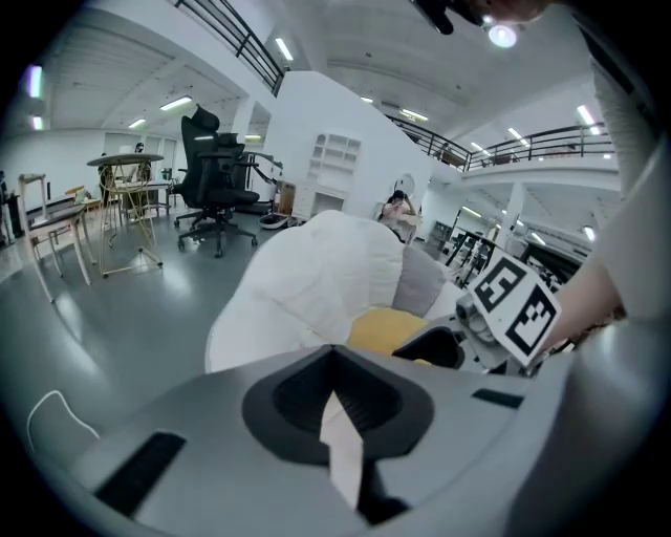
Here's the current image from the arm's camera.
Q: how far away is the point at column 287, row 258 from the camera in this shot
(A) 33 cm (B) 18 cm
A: A
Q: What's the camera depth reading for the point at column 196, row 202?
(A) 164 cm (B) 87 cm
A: B
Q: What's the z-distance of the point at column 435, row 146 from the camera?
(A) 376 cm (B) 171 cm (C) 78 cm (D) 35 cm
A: A
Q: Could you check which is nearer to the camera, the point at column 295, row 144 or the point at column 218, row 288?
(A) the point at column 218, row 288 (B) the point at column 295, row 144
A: A
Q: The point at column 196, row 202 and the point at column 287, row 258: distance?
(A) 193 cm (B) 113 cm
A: B
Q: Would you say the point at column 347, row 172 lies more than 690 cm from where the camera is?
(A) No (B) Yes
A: A
